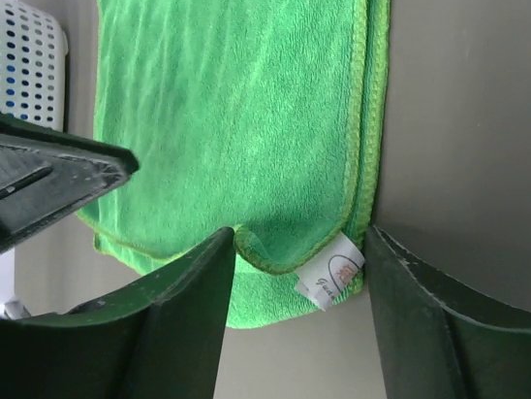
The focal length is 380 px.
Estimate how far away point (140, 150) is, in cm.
28.2
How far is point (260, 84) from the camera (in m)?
0.194
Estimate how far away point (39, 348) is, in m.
0.044
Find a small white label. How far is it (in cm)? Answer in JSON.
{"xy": [326, 275], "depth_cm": 14.5}
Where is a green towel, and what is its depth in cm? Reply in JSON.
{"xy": [242, 73], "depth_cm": 20.4}
